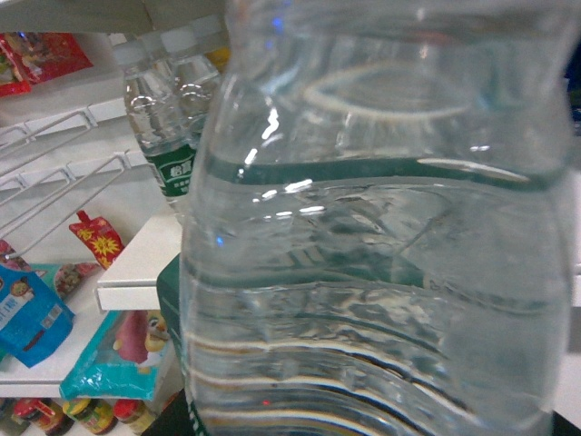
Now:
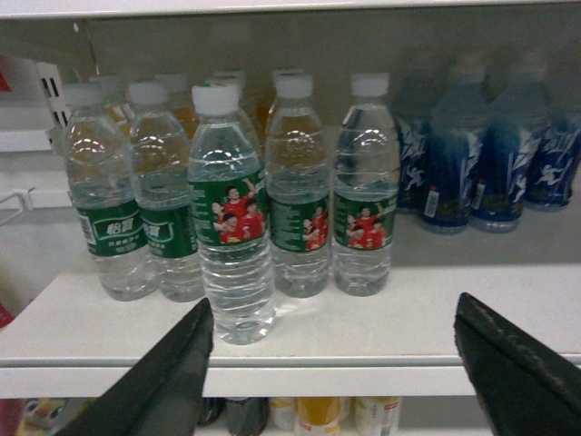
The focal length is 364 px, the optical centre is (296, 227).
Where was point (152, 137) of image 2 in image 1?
[191, 84]
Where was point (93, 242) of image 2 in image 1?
[163, 184]
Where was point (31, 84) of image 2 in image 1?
[108, 56]
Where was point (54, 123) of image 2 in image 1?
hidden
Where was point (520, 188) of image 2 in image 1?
out of view
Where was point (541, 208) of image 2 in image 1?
out of view
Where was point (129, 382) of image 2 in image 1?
on the gripper
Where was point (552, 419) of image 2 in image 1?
on the gripper
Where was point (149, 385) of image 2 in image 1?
on the gripper
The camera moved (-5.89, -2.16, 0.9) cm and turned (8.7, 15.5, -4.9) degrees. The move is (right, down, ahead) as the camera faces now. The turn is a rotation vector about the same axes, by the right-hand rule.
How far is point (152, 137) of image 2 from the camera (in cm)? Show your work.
In image 1: (191, 84)
Lens distortion: small
Corrected for the turn = (191, 84) rotated by (-8.7, -15.5, 4.9) degrees = (93, 119)
Disparity in x = 93 - 152 = -59 px
Pixels from centre = 93 - 296 = -203 px
Depth = (focal length · move right - pixels from centre · move ahead) / disparity = (364 · (-5.89) - (-203) · 0.9) / (-59) = (-2143.96 - (-182.7)) / (-59) = -1961.26 / (-59) = 33.2 cm
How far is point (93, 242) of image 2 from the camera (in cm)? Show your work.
In image 1: (163, 184)
Lens distortion: small
Corrected for the turn = (163, 184) rotated by (-8.7, -15.5, 4.9) degrees = (40, 220)
Disparity in x = 40 - 93 = -53 px
Pixels from centre = 40 - 296 = -256 px
Depth = (focal length · move right - pixels from centre · move ahead) / disparity = (364 · (-5.89) - (-256) · 0.9) / (-53) = (-2143.96 - (-230.4)) / (-53) = -1913.56 / (-53) = 36.1 cm
